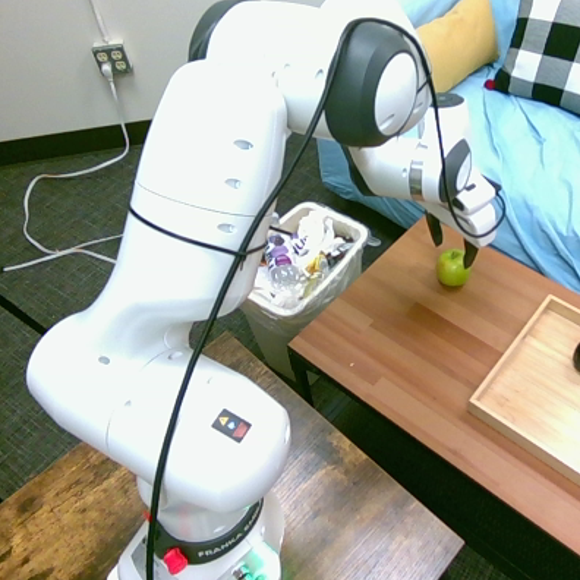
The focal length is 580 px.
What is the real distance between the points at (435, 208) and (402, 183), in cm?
20.8
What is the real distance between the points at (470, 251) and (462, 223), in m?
0.075
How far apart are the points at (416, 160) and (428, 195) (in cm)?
5.6
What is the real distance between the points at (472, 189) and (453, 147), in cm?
12.2
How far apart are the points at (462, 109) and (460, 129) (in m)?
0.031
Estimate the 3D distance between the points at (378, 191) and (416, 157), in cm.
8.3
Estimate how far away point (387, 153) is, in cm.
86.8
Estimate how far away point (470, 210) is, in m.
0.944
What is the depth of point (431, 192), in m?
0.858
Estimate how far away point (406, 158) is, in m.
0.856
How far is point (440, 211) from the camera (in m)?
1.052
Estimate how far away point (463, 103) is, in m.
0.889
